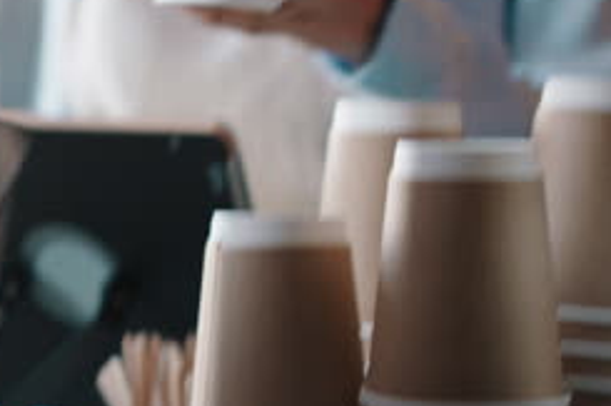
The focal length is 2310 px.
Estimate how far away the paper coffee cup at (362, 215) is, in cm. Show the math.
Opposite edges: (461, 112), (362, 338)
Physical span ≈ 12.8 cm
Span in pixels = √((461 − 362)² + (338 − 112)²) = 247 px
Distance from the camera = focal length × physical span / span in pixels = 2310 × 12.8 / 247 = 119.7 cm
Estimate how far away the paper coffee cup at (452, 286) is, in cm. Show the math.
Opposite edges: (464, 139), (466, 403)
Physical span ≈ 11.9 cm
Span in pixels = √((466 − 464)² + (403 − 139)²) = 264 px
Distance from the camera = focal length × physical span / span in pixels = 2310 × 11.9 / 264 = 104.1 cm
